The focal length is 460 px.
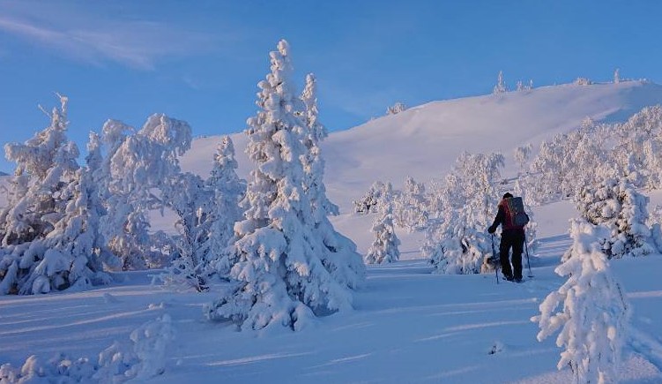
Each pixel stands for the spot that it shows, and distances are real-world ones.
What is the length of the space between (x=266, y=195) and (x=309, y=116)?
6186 mm

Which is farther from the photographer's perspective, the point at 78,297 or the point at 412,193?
the point at 412,193

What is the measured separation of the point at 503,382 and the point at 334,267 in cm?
673

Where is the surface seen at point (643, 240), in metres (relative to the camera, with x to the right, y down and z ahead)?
(9.74, 1.51, 14.27)

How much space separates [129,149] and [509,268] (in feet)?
29.9

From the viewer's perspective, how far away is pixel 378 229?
3086 centimetres

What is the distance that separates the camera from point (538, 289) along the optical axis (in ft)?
26.7

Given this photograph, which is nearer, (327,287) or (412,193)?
(327,287)

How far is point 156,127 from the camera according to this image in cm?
1203

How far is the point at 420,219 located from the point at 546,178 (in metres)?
22.2

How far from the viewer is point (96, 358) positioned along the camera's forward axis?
4.77 m

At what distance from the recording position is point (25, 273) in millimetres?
15711

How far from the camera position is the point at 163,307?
896cm

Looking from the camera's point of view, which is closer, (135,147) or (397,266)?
(135,147)

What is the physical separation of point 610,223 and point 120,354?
15.6 meters

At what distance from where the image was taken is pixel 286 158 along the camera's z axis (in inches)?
320

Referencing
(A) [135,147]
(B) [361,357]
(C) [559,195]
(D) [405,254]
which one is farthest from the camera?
(C) [559,195]

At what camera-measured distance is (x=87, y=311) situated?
9.41m

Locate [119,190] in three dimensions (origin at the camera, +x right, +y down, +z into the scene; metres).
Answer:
(-5.42, -0.05, 11.76)

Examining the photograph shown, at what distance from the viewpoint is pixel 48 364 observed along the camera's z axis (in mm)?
4125

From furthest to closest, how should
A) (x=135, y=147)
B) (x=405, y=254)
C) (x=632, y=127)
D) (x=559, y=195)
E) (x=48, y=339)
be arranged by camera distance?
1. (x=632, y=127)
2. (x=559, y=195)
3. (x=405, y=254)
4. (x=135, y=147)
5. (x=48, y=339)

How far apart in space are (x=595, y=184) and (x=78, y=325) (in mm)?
16561

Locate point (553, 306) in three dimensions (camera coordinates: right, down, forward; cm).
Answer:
(143, 74, 296)
